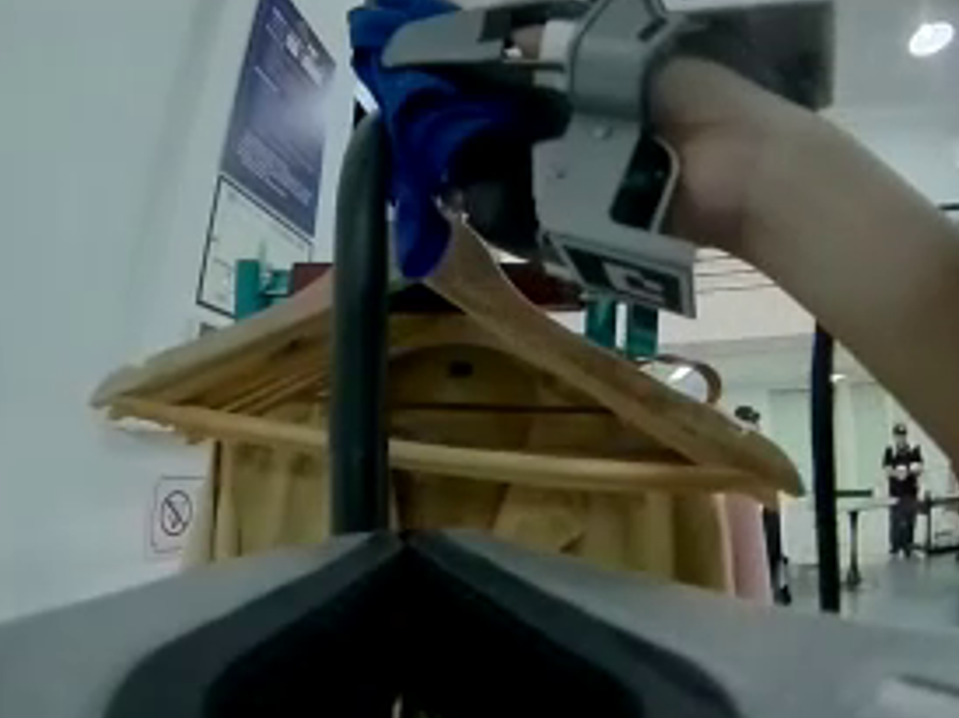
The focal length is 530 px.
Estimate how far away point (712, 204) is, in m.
0.17
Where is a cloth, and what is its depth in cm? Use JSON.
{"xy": [432, 120], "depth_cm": 22.4}
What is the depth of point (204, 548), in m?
0.47
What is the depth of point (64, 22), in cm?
53.5
